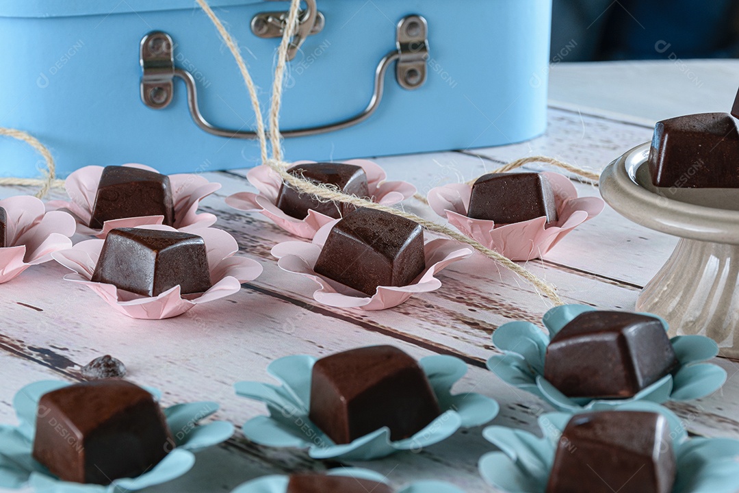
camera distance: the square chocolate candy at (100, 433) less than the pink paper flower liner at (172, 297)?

yep

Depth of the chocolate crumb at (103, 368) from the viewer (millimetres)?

It's about 359 mm away.

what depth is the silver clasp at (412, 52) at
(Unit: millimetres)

Looks like 516 mm.

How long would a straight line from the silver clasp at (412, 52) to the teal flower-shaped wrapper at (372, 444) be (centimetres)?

~23.8 cm

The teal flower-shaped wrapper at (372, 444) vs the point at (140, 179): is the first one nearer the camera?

yep

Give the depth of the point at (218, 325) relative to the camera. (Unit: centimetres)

Close to 38.9 cm.

